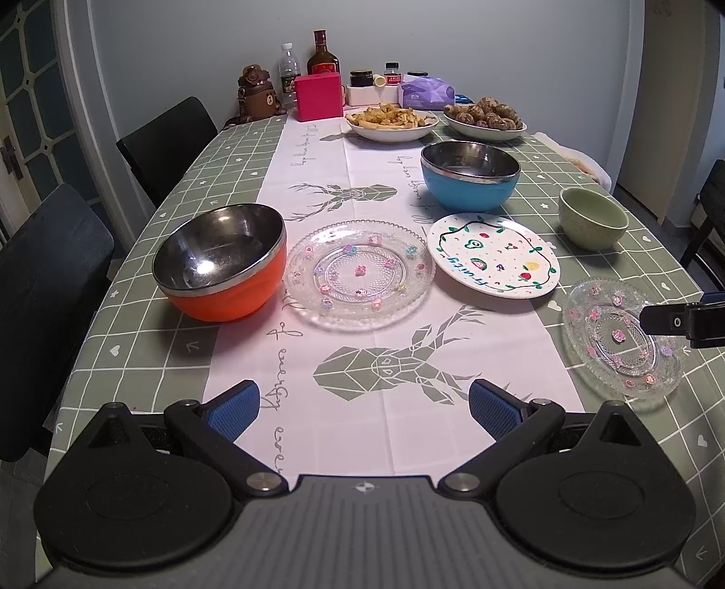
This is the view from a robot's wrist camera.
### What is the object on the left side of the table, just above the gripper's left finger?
It is an orange bowl with a shiny metallic inside.

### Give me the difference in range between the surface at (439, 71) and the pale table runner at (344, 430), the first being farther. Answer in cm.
Around 69 centimeters.

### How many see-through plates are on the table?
There are two see-through plates.

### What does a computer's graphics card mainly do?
It produces the images that are shown on the screen.

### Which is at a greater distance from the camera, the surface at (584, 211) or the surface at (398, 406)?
The surface at (584, 211).

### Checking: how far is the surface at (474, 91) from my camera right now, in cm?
Around 97 centimeters.

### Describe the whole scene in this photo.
A long table with a green and pale patterned covering stands in a room with grey walls, with dishes spread over it and food and bottles at the far end. Dark chairs are placed along the sides. A black gripper with blue pads reaches in from the bottom of the picture.

